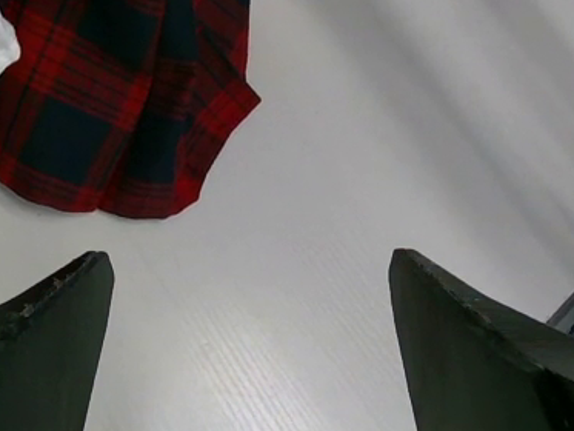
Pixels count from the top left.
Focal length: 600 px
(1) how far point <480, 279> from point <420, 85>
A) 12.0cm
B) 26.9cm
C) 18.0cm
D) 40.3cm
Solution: C
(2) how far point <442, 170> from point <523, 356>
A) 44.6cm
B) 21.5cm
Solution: A
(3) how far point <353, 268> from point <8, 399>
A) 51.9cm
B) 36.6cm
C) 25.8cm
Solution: B
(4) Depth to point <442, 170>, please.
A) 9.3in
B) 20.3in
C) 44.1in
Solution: B
